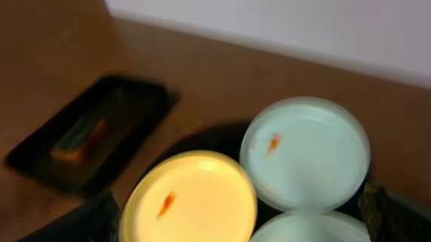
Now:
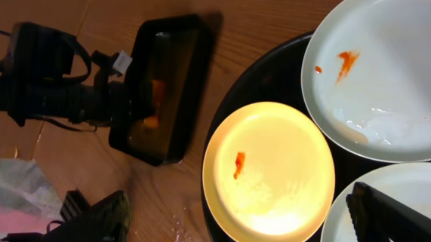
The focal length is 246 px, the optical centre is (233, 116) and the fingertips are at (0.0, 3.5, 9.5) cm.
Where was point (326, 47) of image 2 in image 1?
[260, 132]
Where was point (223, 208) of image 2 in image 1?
out of view
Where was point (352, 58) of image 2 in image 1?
[276, 143]
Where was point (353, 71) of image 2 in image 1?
[277, 152]
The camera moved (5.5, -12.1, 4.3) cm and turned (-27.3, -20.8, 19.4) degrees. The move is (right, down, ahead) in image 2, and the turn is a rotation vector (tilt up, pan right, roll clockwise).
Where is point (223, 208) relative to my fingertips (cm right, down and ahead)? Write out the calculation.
In image 1: out of view, so can't triangulate
Depth by eye ≈ 34.6 cm
Right of the camera = (x - centre x) × depth / focal length = (223 - 233) × 34.6 / 246 = -1.4 cm
Down from the camera = (y - centre y) × depth / focal length = (208 - 116) × 34.6 / 246 = 12.9 cm
Offset = (right, down, depth) - fingertips = (-1.4, 12.9, 34.6) - (0.0, 3.5, 9.5) = (-1.4, 9.4, 25.1) cm
Would closing now pinch that exact spot? no
